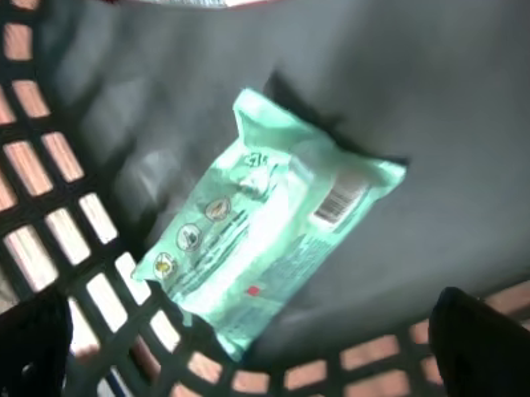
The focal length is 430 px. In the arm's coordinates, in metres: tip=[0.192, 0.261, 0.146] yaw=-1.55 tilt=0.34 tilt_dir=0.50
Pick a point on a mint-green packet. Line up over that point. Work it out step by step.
Mint-green packet: at (286, 193)
Going straight down, the gripper lands at: (281, 204)
Error right in the image ≈ 0.002 m
Error up in the image ≈ 0.005 m
Image right, in the arm's axes = (cos(yaw), sin(yaw)) = (cos(-1.55), sin(-1.55)) = (0.021, -1.000)
Image up, in the arm's axes = (-sin(yaw), cos(yaw)) = (1.000, 0.021)
Move = error right × image right + error up × image up = 0.002 × (0.021, -1.000) + 0.005 × (1.000, 0.021) = (0.005, -0.002) m
Target = tip + move = (0.192, 0.261) + (0.005, -0.002) = (0.197, 0.259) m
Length of the move = √(0.005² + (-0.002)²) = 0.005 m
Lined up already (within 0.02 m)? 0.005 < 0.02, so yes
